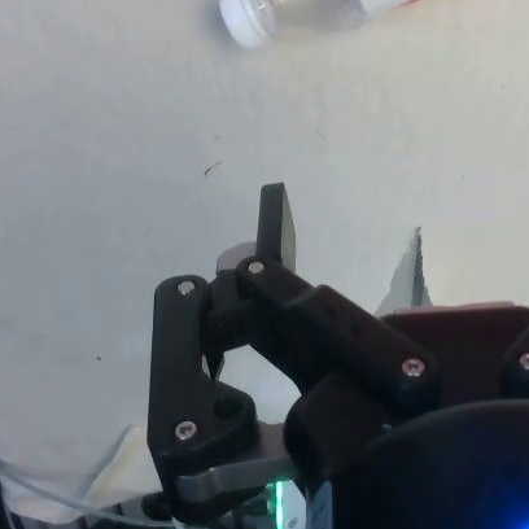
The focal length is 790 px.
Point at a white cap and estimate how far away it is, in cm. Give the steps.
Pixel: (241, 17)
Endpoints: (227, 25), (257, 12)
Span in pixels = sqrt((257 - 227)^2 + (25 - 12)^2) = 33 px
Physical span: about 1.8 cm
Depth = focal length * physical span / span in pixels = 790 * 1.8 / 33 = 43.1 cm
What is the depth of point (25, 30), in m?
0.47
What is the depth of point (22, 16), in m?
0.47
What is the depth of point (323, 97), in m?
0.51
